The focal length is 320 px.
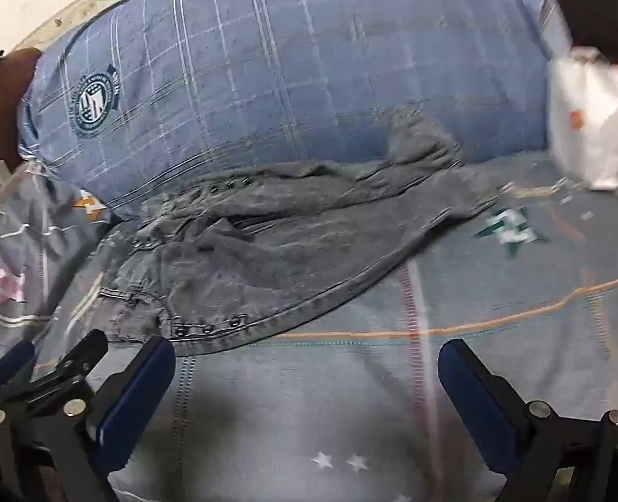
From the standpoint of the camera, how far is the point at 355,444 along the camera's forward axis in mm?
232

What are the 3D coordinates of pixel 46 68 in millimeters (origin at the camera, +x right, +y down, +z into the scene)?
(-586, -406, 463)

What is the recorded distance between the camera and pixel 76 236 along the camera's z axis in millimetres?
515

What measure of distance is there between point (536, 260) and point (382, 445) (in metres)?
0.281

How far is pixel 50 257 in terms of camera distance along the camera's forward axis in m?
0.442

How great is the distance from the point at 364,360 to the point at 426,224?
20.3 centimetres

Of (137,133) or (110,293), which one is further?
(137,133)

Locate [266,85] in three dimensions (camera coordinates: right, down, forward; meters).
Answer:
(-0.077, -0.305, 0.543)

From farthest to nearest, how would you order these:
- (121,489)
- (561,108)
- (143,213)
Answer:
(143,213), (561,108), (121,489)

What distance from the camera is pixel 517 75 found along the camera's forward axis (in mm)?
503

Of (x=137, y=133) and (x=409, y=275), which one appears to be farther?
(x=137, y=133)

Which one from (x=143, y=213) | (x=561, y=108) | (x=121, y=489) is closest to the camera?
(x=121, y=489)

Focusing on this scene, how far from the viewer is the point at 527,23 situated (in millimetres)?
448

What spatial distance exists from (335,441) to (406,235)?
262 mm

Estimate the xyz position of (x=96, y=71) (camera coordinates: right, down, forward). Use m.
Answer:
(-0.431, -0.364, 0.485)

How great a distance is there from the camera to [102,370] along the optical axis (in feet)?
1.000

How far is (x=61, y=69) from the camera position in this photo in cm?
47.1

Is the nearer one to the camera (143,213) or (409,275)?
(409,275)

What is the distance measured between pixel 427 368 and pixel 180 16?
0.693 meters

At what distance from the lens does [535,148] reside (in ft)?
1.850

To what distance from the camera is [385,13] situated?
48.6 centimetres

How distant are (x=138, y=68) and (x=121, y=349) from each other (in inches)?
20.28

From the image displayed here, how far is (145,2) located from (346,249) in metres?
0.619
